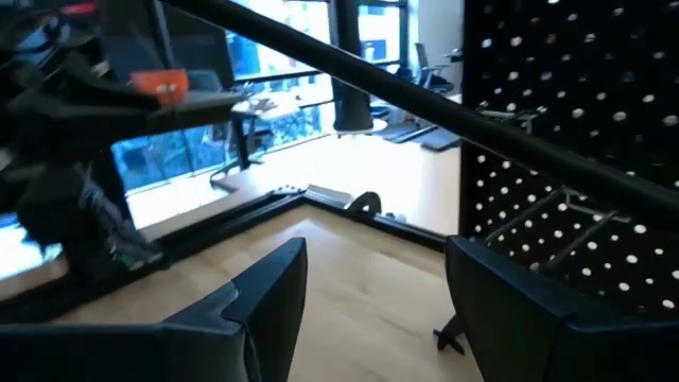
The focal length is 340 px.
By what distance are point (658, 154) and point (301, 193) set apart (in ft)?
1.91

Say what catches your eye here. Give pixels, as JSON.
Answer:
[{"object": "cable", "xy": [425, 101]}]

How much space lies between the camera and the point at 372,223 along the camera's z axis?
23.67 inches

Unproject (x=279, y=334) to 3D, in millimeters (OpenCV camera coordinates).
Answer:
(-15, 32, 78)

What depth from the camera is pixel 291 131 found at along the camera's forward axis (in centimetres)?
336.3

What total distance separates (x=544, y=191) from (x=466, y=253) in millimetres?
234

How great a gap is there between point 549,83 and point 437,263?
0.988 feet

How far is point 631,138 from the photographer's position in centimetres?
22.4

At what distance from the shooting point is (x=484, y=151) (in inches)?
12.29

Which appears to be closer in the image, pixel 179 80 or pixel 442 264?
pixel 442 264

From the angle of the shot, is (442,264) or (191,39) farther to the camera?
(191,39)

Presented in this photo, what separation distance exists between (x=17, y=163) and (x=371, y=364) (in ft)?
1.11

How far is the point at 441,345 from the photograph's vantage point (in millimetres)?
352

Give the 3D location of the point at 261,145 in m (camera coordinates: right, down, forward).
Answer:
(-0.796, -0.435, 3.224)

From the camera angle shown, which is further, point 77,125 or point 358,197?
point 358,197

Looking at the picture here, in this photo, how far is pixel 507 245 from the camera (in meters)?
0.33

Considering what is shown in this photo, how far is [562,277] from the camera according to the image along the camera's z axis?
0.953 feet

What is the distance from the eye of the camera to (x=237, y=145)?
2.45 m
